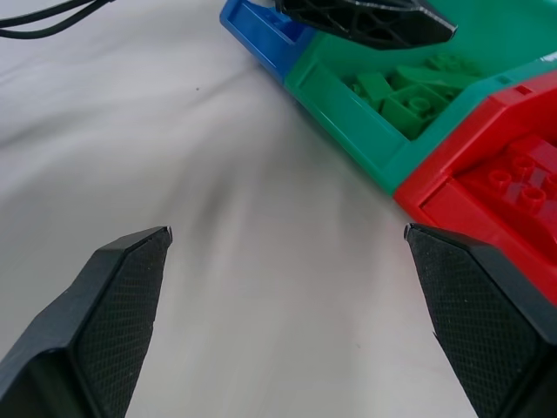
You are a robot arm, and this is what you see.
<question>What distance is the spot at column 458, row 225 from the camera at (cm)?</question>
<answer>16.2 centimeters</answer>
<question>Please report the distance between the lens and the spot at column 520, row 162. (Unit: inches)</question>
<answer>6.8 inches</answer>
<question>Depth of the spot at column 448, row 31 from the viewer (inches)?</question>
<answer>5.9 inches</answer>
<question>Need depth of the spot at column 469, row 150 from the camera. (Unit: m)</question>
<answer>0.157 meters</answer>
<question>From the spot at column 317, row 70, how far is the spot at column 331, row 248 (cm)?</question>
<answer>11.8 centimeters</answer>
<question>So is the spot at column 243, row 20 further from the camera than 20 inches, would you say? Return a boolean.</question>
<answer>false</answer>
